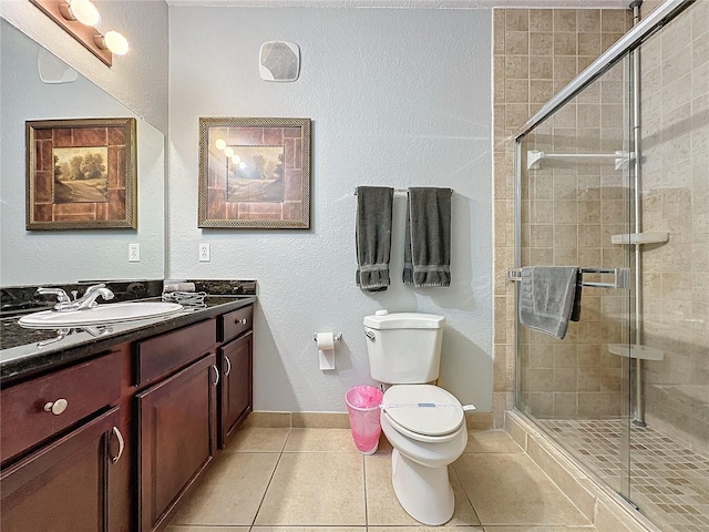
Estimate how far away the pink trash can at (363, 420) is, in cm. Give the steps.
Endpoints: (367, 384), (363, 454)
True span ≈ 35.4 cm
Span in pixels = √((367 − 363)² + (454 − 384)²) = 70 px
Focal length ≈ 330 px
Distance from the camera = focal length × true span / span in pixels = 330 × 35.4 / 70 = 166.9 cm
